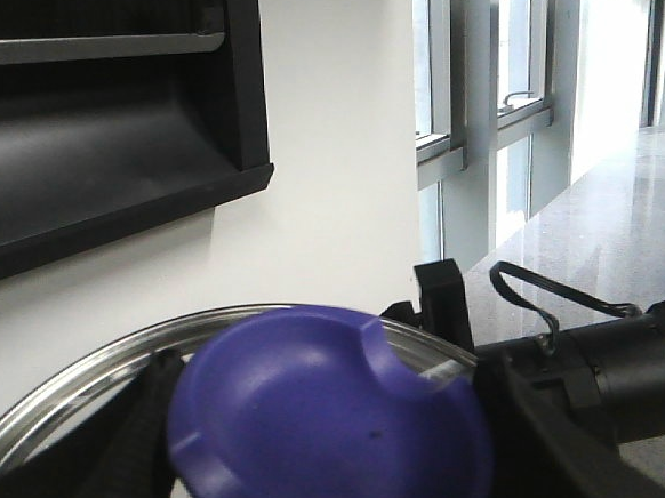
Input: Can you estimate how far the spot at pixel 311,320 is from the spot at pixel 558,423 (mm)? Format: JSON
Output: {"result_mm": 59}
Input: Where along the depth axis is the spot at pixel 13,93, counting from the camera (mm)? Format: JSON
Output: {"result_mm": 350}
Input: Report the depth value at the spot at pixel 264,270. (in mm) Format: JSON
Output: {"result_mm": 586}
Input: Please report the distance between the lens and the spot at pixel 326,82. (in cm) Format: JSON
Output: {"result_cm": 61.3}
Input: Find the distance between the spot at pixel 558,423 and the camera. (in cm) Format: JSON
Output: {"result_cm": 8.8}
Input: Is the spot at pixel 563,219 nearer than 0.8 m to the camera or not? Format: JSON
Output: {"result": false}
